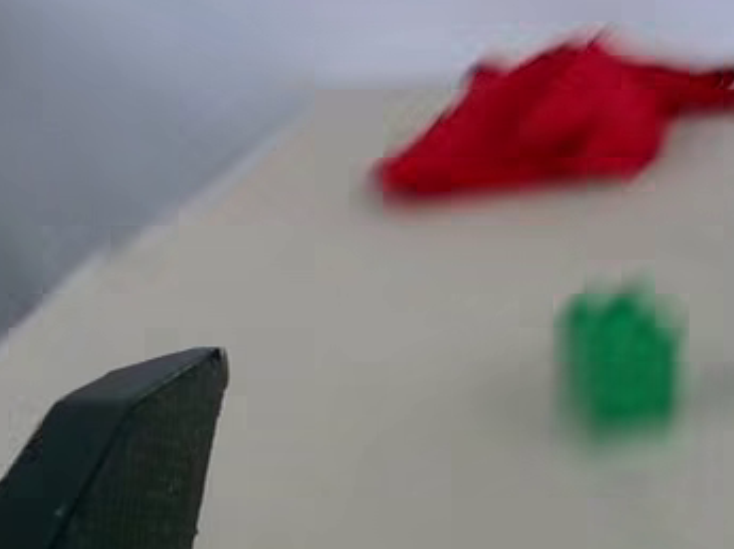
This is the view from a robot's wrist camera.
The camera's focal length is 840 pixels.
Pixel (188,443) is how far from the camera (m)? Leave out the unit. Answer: 0.092
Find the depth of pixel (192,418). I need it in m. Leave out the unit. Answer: 0.093
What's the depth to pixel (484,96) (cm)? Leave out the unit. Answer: 54.2
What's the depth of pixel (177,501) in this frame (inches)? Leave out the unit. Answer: 3.4
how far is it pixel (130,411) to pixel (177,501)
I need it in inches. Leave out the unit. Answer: 0.6
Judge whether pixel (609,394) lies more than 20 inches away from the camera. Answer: No
